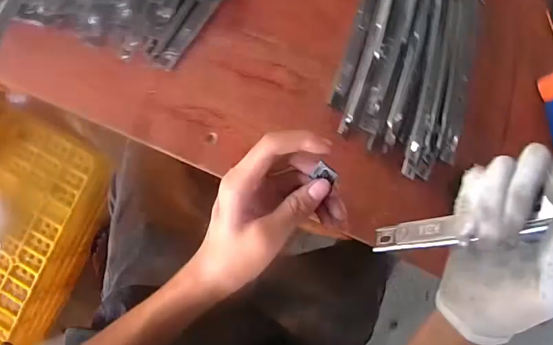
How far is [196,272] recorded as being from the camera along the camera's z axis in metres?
0.324

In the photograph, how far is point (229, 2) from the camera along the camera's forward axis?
0.497 metres

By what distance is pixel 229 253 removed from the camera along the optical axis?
30.5cm

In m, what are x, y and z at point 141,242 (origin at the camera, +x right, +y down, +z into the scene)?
(-0.195, 0.104, 0.596)

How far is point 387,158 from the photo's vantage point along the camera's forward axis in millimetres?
503

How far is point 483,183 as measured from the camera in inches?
8.85

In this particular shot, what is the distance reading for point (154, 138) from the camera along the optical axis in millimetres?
481

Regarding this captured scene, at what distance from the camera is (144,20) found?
1.496 ft

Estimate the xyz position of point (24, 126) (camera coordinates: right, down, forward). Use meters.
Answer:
(-0.532, -0.098, 0.790)

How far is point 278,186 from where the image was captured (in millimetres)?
329

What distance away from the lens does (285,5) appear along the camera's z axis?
509 millimetres
